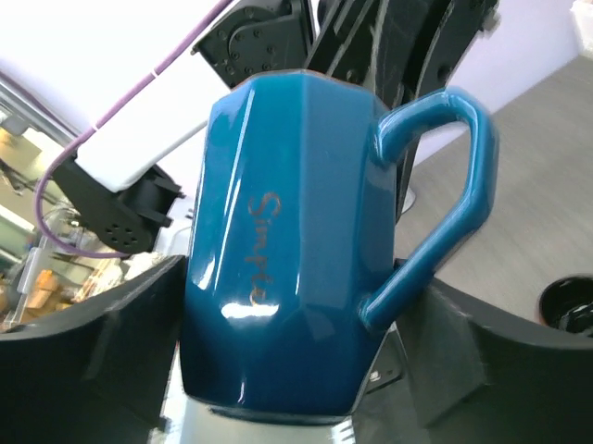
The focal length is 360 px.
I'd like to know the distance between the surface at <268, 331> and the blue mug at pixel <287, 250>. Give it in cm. Close to 2.4 centimeters.
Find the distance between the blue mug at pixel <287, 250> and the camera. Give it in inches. The blue mug at pixel <287, 250> sits about 4.2 inches away.
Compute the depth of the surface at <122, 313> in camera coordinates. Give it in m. 0.088 meters from the camera.
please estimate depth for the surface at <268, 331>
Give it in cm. 10.3 centimeters.
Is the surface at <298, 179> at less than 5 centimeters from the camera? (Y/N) N.
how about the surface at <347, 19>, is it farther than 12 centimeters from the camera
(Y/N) Y.
